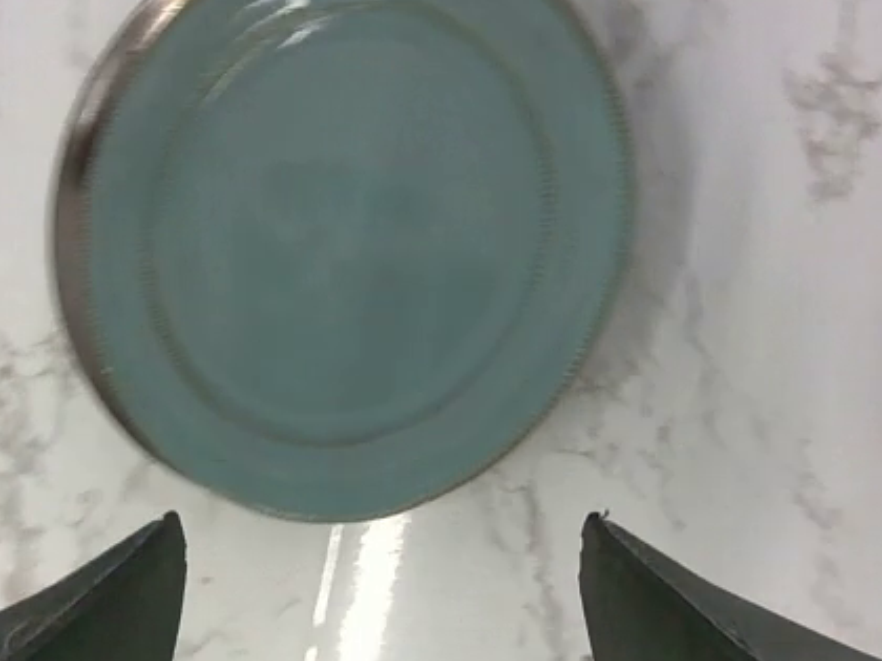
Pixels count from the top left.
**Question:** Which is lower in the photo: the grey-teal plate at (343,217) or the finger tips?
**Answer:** the finger tips

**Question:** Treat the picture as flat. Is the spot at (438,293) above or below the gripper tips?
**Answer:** above

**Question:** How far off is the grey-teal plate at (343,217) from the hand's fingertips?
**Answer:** approx. 0.193 m

